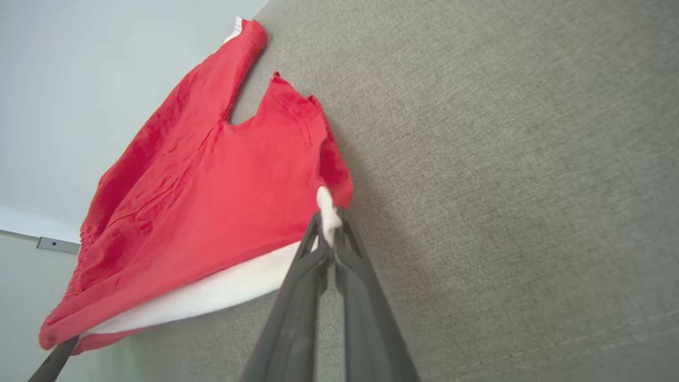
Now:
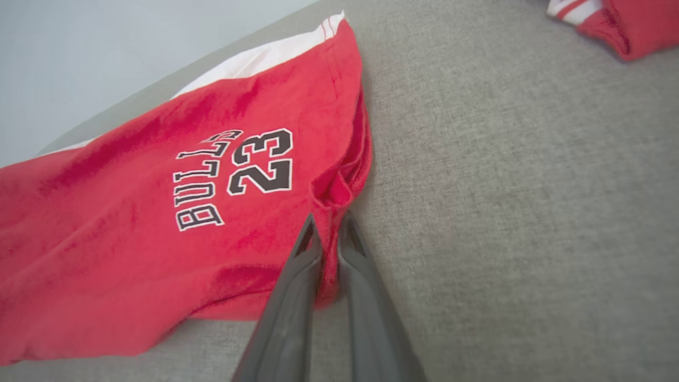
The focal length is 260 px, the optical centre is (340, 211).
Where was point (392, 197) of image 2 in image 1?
[341, 37]
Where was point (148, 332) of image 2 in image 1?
[234, 153]
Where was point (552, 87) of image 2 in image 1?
out of view
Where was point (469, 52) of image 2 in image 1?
out of view
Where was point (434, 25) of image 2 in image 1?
out of view
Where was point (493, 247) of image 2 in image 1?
[387, 28]
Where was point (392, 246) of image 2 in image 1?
[345, 53]
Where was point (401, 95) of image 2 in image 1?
out of view
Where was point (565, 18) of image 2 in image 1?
out of view
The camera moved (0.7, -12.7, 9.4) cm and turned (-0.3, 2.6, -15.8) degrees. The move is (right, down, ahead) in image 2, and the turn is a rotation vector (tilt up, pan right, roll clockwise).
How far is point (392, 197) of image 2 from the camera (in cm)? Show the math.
Match in image 1: (341, 37)
Lens distortion: small
Without the rotation = (341, 37) rotated by (0.3, -2.6, 15.8) degrees = (377, 41)
Shift in y = 41 - 197 = -156 px
Pixels from centre = 41 - 211 = -170 px
Depth = (focal length * move down - pixels from centre * move ahead) / shift = (260 * (-12.7) - (-170) * 9.4) / (-156) = (-3302 - (-1598)) / (-156) = -1704 / (-156) = 10.9 cm
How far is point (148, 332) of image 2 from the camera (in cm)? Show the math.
Match in image 1: (234, 153)
Lens distortion: small
Without the rotation = (234, 153) rotated by (0.3, -2.6, 15.8) degrees = (241, 122)
Shift in y = 122 - 332 = -210 px
Pixels from centre = 122 - 211 = -89 px
Depth = (focal length * move down - pixels from centre * move ahead) / shift = (260 * (-12.7) - (-89) * 9.4) / (-210) = (-3302 - (-836.6)) / (-210) = -2465.4 / (-210) = 11.7 cm
